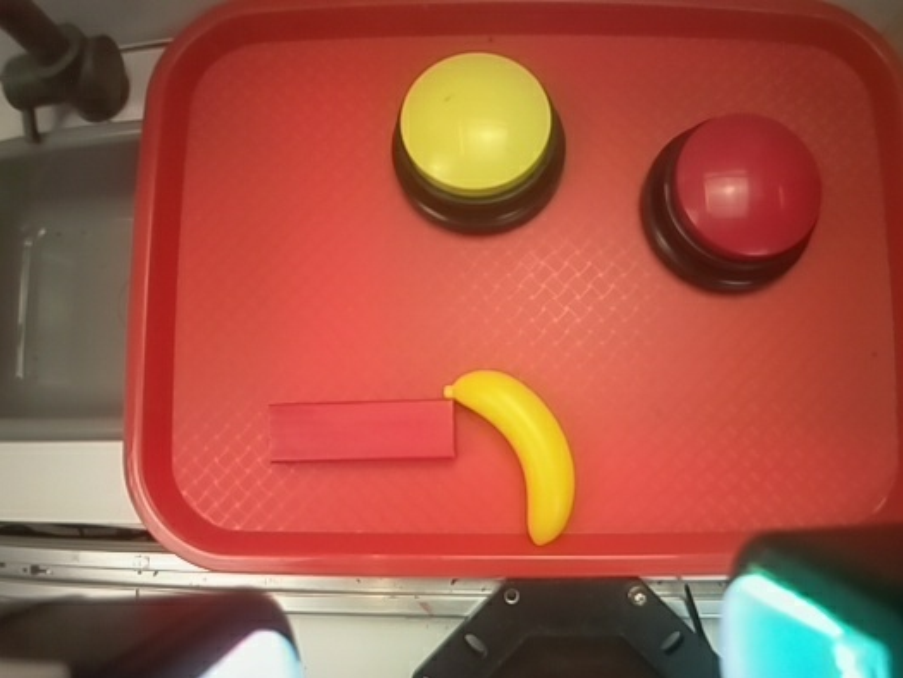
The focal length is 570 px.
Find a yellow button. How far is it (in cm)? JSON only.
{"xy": [479, 124], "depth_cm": 25.3}
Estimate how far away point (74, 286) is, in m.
0.31
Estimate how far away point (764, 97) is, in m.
0.29
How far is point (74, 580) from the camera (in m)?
0.31
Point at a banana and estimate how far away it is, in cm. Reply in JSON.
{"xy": [528, 453], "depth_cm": 26.7}
